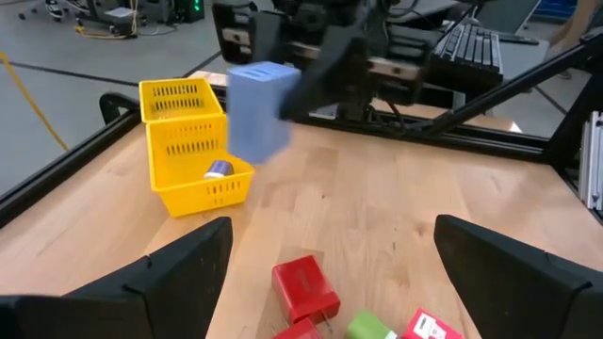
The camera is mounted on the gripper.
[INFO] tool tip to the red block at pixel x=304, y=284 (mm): 188
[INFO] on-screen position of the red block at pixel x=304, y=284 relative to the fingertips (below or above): below
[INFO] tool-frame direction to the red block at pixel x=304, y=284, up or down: down
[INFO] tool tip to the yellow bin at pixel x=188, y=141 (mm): 392
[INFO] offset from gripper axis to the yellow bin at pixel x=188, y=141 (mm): 182 to the left, 56 down
